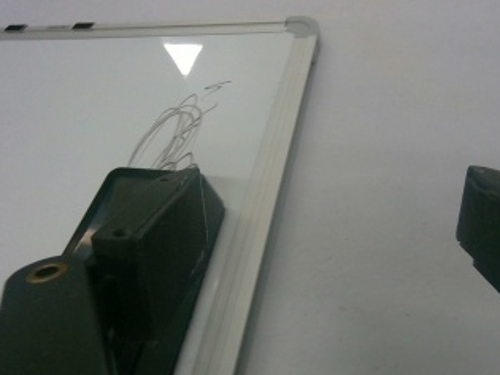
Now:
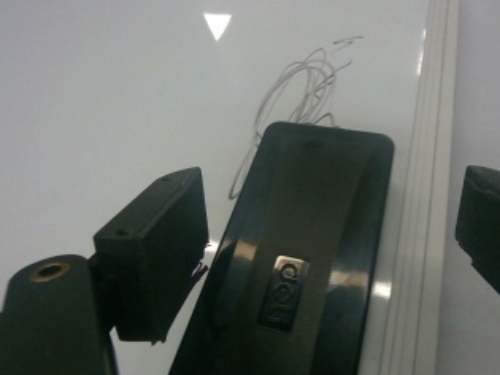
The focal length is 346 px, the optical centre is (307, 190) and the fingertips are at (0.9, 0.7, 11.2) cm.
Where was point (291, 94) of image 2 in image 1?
[162, 137]
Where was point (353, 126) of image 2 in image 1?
[207, 162]
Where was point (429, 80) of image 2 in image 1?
[277, 117]
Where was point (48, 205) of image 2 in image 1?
out of view
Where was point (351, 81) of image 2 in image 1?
[213, 123]
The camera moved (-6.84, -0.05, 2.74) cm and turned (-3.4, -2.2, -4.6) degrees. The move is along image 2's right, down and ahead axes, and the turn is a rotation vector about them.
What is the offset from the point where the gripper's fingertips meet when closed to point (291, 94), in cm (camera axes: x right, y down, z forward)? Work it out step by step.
Match in image 1: (162, 137)
Lens distortion: small
Without the rotation = (162, 137) rotated by (3.4, 2.2, 4.6) degrees = (181, 106)
Parallax in x = 181 − 291 = -110 px
Pixels from centre = 181 − 307 = -126 px
Depth = (focal length × move right − pixels from centre × move ahead) / parallax = (346 × (-6.84) − (-126) × 2.74) / (-110) = (-2366.64 − (-345.24)) / (-110) = -2021.4 / (-110) = 18.4 cm
Right of the camera = (x − centre x) × depth / focal length = (291 − 307) × 18.4 / 346 = -0.9 cm
Down from the camera = (y − centre y) × depth / focal length = (94 − 190) × 18.4 / 346 = -5.1 cm
From the fingertips = (right, down, depth) − fingertips = (-0.9, -5.1, 18.4) − (0.9, 0.7, 11.2) = (-1.8, -5.8, 7.2) cm
Between the fingers? no
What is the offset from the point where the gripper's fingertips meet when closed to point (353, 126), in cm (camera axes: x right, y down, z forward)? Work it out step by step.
Match in image 1: (207, 162)
Lens distortion: small
Without the rotation = (207, 162) rotated by (3.4, 2.2, 4.6) degrees = (224, 134)
Parallax in x = 224 − 353 = -129 px
Pixels from centre = 224 − 307 = -83 px
Depth = (focal length × move right − pixels from centre × move ahead) / parallax = (346 × (-6.84) − (-83) × 2.74) / (-129) = (-2366.64 − (-227.42)) / (-129) = -2139.22 / (-129) = 16.6 cm
Right of the camera = (x − centre x) × depth / focal length = (353 − 307) × 16.6 / 346 = 2.2 cm
Down from the camera = (y − centre y) × depth / focal length = (126 − 190) × 16.6 / 346 = -3.1 cm
From the fingertips = (right, down, depth) − fingertips = (2.2, -3.1, 16.6) − (0.9, 0.7, 11.2) = (1.3, -3.8, 5.4) cm
Between the fingers? no
